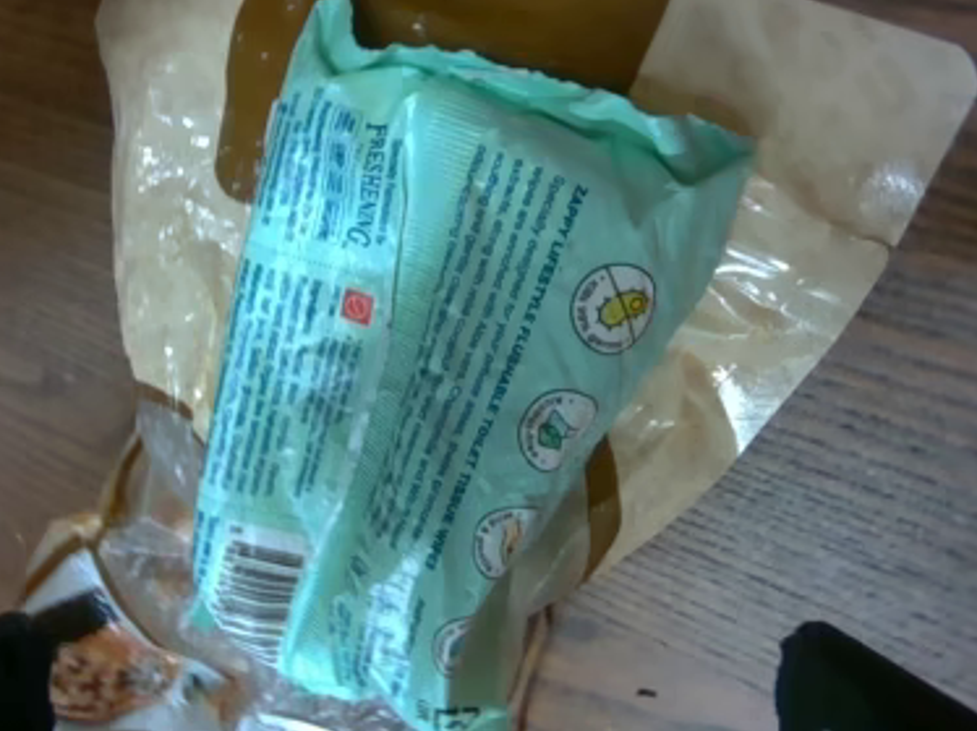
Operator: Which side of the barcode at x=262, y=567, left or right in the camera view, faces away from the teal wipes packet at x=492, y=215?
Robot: left
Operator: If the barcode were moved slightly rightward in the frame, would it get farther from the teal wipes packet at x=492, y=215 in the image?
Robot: no
